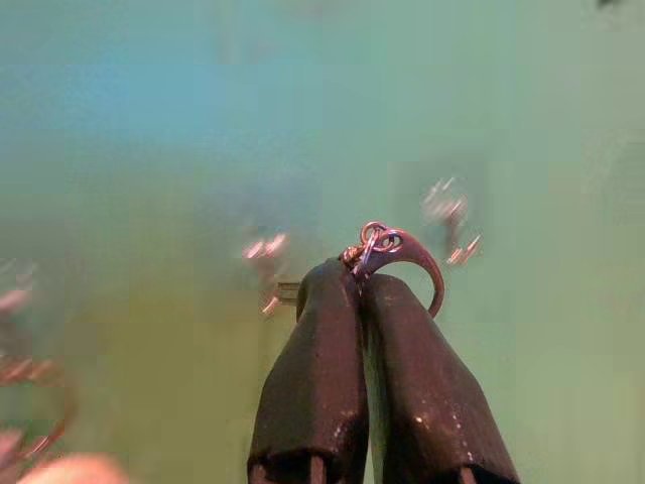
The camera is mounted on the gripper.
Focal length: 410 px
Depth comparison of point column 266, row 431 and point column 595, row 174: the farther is point column 595, row 174.
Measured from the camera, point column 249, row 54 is 14.8cm away.
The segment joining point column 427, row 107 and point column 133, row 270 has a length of 13.8cm.
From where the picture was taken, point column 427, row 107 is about 17.7cm away.
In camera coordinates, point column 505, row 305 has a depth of 20.9cm.
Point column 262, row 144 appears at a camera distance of 15.5cm.
